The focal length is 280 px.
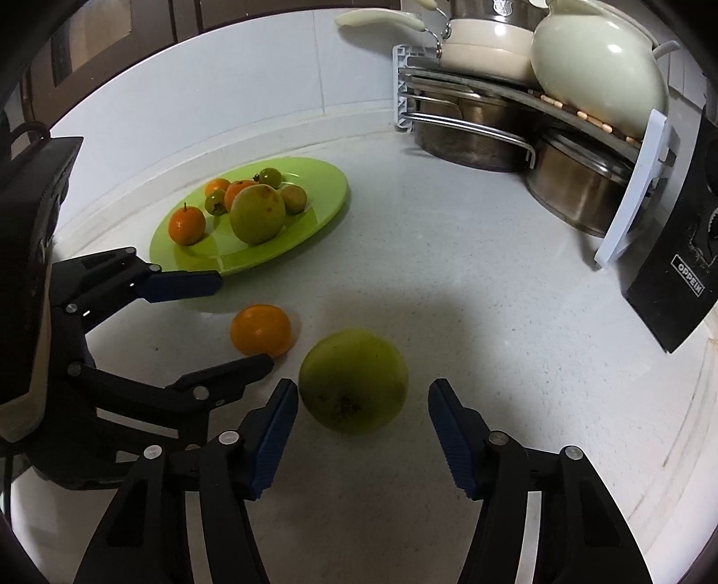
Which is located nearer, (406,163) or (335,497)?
(335,497)

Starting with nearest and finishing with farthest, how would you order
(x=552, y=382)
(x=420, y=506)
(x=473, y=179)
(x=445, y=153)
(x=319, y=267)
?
1. (x=420, y=506)
2. (x=552, y=382)
3. (x=319, y=267)
4. (x=473, y=179)
5. (x=445, y=153)

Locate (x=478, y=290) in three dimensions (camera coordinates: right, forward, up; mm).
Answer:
(84, 188, 13)

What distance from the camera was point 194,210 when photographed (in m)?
0.221

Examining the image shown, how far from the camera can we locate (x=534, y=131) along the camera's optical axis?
0.252m

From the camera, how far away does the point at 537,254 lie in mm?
211

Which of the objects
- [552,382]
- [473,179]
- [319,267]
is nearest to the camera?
[552,382]

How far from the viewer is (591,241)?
0.738 ft

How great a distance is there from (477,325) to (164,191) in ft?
1.577

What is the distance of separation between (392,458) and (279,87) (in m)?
0.478

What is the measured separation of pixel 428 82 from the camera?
0.258 meters

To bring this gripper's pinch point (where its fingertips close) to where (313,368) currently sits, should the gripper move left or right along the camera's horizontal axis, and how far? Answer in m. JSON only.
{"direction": "left", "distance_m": 0.022}

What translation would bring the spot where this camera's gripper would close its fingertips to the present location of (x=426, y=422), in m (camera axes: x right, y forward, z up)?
(0.033, 0.006, -0.024)

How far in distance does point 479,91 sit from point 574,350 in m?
0.294

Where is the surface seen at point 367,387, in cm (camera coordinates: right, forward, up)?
(0.2, 10.6, -3.2)

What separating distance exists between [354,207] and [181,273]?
17.5 cm

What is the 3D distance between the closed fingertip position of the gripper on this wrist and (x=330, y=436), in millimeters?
36

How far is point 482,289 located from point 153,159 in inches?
19.49

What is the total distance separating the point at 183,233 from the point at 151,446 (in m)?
0.219

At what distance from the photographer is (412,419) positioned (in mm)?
136

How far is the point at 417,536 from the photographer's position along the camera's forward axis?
0.097m

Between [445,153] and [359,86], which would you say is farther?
[359,86]

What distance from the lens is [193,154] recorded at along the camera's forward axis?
0.328 m

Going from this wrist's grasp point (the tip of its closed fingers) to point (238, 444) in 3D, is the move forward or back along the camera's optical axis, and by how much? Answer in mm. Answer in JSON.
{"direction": "back", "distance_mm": 59}

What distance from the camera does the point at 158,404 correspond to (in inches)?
3.27

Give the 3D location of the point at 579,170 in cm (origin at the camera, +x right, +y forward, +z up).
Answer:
(22.5, 19.4, 14.4)

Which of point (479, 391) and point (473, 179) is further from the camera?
point (473, 179)
